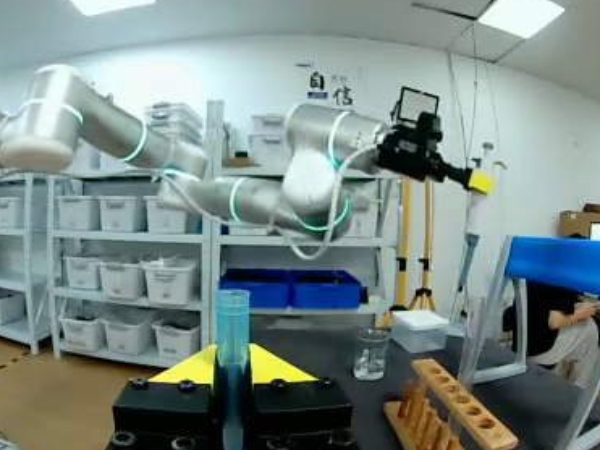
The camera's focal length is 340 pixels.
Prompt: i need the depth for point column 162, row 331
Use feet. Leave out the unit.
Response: 6.6

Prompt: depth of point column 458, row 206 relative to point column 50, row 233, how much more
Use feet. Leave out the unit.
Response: 2.5

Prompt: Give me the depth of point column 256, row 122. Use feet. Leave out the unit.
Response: 6.9

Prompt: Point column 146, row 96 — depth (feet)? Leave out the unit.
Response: 8.1

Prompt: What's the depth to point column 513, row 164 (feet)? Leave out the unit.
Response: 8.9

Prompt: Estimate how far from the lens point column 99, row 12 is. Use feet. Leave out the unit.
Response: 6.1

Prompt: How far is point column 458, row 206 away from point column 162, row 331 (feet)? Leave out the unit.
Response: 8.1

